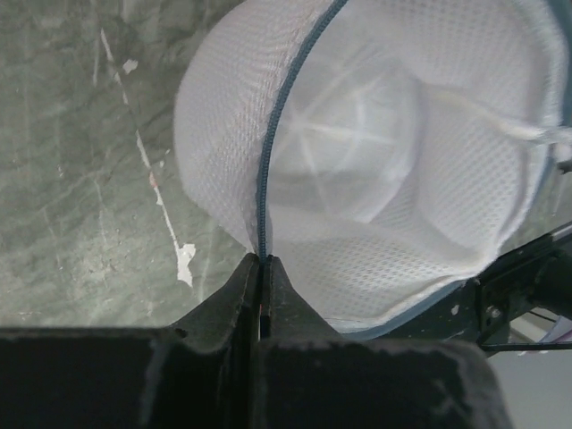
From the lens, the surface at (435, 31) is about 176mm away.
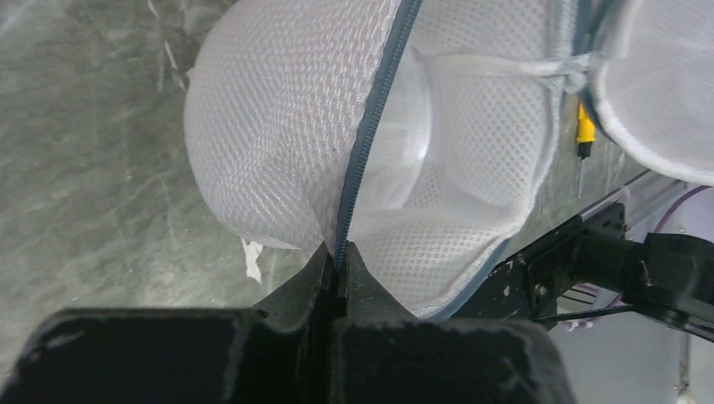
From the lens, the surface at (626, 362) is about 587mm away.
